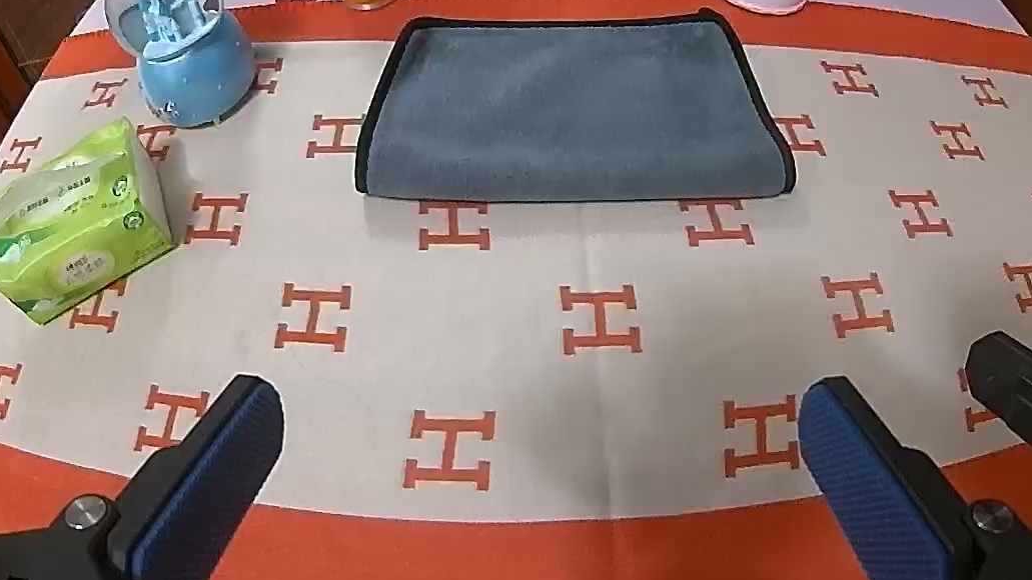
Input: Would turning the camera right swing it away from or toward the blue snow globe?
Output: away from
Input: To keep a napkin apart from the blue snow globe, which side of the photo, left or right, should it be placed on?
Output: right
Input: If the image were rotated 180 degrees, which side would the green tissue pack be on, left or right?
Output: right
